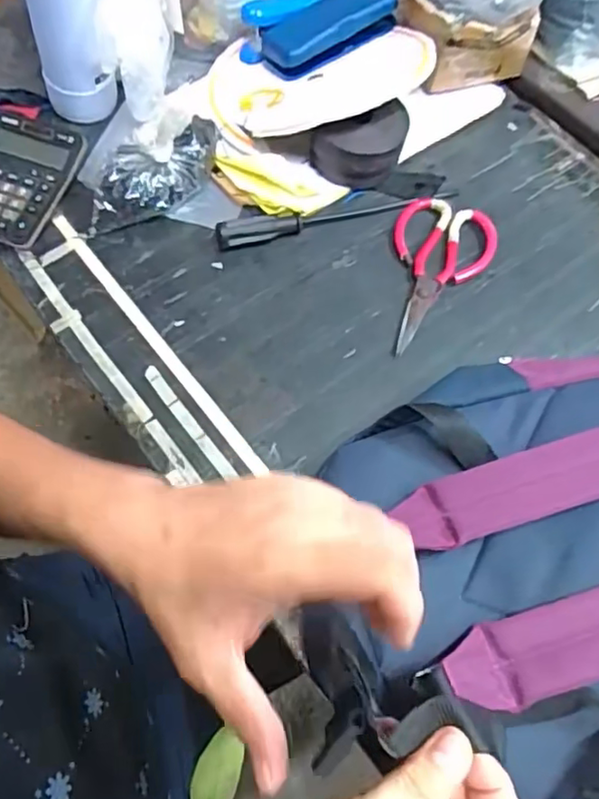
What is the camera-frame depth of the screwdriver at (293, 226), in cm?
60.9
